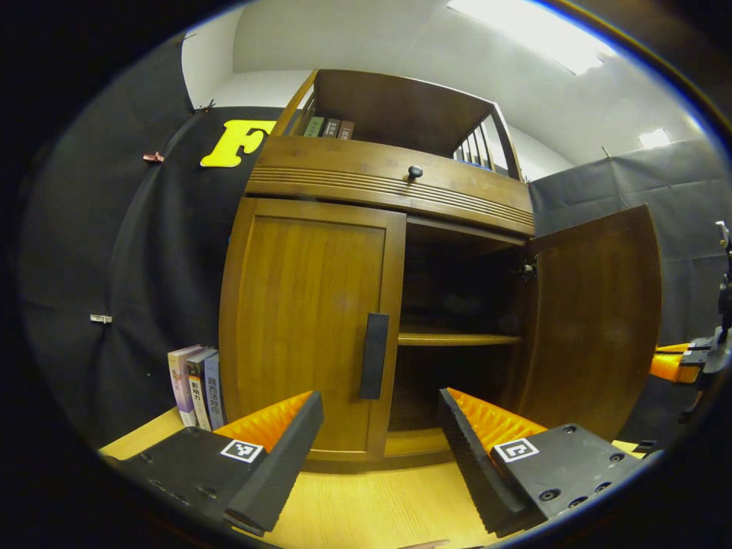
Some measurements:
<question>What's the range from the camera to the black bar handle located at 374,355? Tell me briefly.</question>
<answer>The black bar handle located at 374,355 sits about 32.8 cm away.</answer>
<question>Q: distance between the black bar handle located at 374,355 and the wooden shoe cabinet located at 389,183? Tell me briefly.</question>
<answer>My estimate is 31.9 cm.</answer>
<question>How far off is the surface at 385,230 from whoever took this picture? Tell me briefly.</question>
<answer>Close to 38.2 cm.</answer>
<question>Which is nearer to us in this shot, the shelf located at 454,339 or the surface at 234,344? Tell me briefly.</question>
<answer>The nearer one is the surface at 234,344.</answer>
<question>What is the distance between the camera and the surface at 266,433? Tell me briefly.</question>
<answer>I'd say 8.6 cm.</answer>
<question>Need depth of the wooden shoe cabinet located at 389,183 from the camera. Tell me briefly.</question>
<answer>I'd estimate 39.5 cm.</answer>
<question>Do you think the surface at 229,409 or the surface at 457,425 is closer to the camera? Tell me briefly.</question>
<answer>The surface at 457,425 is closest.</answer>
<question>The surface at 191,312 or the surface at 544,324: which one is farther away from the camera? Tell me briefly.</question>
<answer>The surface at 191,312 lies farther out.</answer>
